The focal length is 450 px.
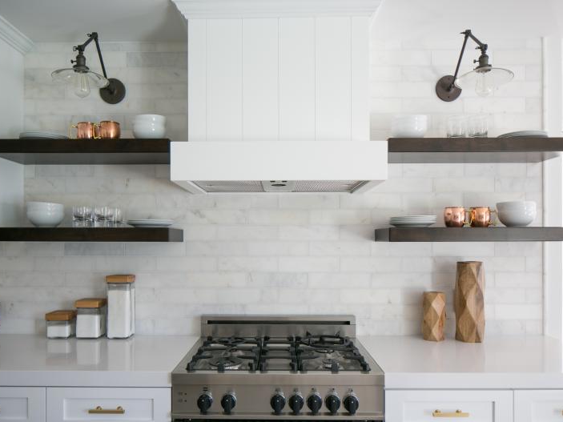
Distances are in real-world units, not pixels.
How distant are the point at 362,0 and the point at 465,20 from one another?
641 mm

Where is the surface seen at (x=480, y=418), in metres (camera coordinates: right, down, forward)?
(0.81, 0.84, 1.83)

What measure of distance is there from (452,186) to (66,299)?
2.25 m

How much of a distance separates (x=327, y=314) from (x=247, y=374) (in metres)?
0.77

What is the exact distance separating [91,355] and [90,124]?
1.13 m

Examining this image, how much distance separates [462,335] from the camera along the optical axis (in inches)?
92.1

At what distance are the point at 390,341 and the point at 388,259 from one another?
0.44 m

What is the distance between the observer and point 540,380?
1821mm

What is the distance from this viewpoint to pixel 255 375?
6.02ft

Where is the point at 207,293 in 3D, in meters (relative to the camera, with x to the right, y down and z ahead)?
(-0.42, 0.46, 2.52)

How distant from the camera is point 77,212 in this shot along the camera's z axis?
7.67 feet

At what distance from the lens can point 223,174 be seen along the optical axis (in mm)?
1977

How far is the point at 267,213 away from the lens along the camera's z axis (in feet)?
8.26

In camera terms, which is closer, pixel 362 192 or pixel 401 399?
pixel 401 399

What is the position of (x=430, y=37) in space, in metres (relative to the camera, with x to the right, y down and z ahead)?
(0.82, -0.96, 2.49)

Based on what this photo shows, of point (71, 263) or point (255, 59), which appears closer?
point (255, 59)

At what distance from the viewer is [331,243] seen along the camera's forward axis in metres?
2.51

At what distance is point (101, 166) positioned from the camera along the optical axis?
100.0 inches

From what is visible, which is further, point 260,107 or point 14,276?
point 14,276

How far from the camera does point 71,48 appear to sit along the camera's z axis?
8.44 ft

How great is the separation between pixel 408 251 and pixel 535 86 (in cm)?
116
